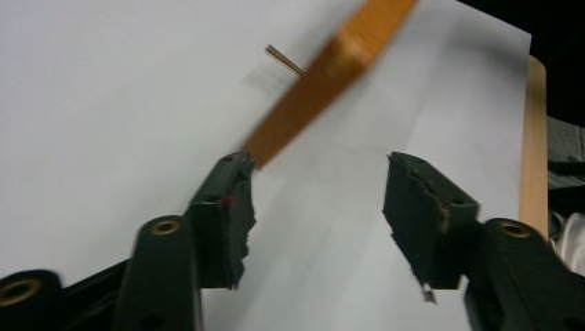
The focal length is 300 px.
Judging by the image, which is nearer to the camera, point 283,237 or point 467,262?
point 467,262

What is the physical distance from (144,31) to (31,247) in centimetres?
20.3

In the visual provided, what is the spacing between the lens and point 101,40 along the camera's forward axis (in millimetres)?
257

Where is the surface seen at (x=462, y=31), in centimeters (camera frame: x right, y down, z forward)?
(22.5, -17.8, 39.3)

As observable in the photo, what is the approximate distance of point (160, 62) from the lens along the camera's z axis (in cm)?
25.6

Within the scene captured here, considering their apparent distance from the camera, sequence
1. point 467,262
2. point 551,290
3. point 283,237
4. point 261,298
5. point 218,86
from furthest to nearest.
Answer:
point 218,86 → point 283,237 → point 261,298 → point 467,262 → point 551,290

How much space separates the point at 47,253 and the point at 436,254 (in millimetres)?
192

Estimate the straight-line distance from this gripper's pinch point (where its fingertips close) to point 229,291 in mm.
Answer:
96

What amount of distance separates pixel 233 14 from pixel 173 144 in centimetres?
17.7

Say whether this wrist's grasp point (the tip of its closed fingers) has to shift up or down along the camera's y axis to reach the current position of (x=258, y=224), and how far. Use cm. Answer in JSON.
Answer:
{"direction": "down", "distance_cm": 3.0}

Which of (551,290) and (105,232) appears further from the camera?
(105,232)

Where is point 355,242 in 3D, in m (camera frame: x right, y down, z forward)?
(0.042, 0.051, 0.201)

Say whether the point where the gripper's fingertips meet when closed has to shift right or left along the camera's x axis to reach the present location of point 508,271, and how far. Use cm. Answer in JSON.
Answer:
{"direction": "right", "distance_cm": 3.2}

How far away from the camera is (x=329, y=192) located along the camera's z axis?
218 millimetres

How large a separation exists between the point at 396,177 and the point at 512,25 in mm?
507

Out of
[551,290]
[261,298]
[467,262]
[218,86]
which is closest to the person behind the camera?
[551,290]

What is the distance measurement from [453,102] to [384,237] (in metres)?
0.18

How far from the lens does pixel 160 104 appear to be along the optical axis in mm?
232

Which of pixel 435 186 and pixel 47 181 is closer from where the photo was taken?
pixel 435 186

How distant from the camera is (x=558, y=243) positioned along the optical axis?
0.953 feet

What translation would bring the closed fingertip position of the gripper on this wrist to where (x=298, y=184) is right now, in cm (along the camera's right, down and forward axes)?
(-0.5, 0.6, 10.3)

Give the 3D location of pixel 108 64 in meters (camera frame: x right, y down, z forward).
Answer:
(-0.151, -0.083, 0.244)

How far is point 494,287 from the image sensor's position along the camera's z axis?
2.40 inches

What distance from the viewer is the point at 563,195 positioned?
0.38m

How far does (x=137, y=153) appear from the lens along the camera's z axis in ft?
0.67

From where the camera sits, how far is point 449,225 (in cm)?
7.2

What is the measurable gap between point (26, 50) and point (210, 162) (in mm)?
178
